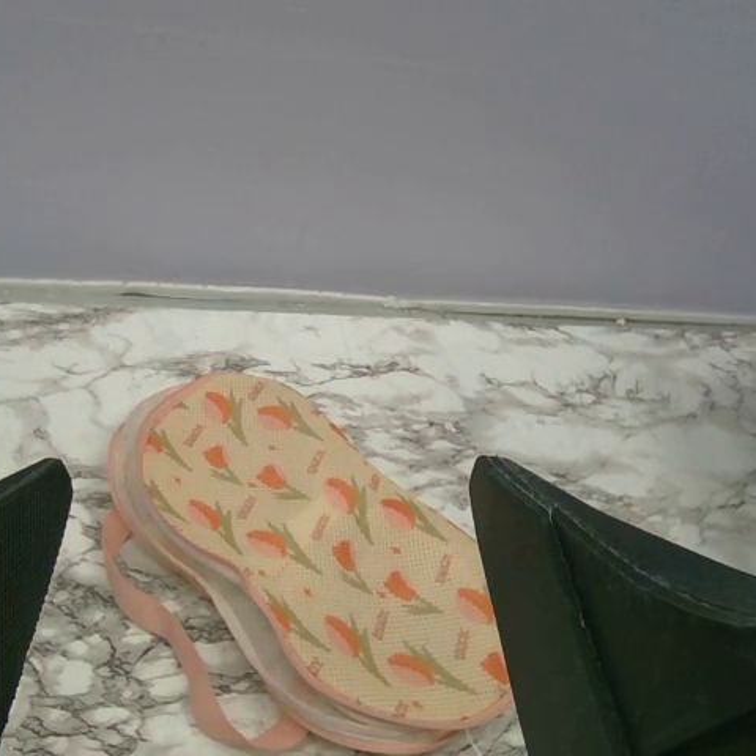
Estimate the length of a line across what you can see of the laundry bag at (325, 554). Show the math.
Physical span: about 19.6 cm
Endpoints: (176, 654), (412, 497)
Apparent span = sqrt((412 - 176)^2 + (654 - 497)^2) = 283 px
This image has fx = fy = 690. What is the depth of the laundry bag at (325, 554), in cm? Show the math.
Distance from the camera = focal length * physical span / apparent span = 690 * 19.6 / 283 = 47.8 cm
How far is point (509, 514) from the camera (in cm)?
12.3
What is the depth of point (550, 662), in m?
0.104
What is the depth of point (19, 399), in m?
0.541
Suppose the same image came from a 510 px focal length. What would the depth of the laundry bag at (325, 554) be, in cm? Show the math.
Distance from the camera = focal length * physical span / apparent span = 510 * 19.6 / 283 = 35.3 cm
